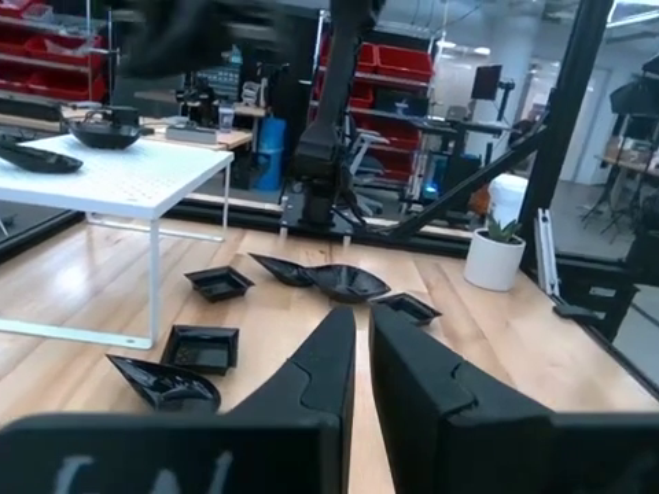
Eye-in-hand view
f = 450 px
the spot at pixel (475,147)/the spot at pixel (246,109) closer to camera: spot at pixel (246,109)
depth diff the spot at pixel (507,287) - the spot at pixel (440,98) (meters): -2.81
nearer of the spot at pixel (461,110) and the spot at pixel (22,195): spot at pixel (22,195)
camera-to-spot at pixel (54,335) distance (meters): 0.40
